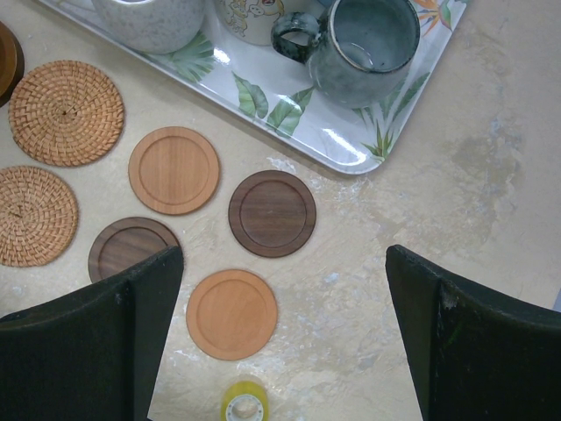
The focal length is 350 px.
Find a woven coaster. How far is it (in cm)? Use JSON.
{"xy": [67, 111], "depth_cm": 33.8}
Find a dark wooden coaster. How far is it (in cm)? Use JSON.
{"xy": [272, 214], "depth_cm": 35.5}
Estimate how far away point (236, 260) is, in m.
0.352
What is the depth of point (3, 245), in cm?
32.5
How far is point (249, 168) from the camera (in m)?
0.359
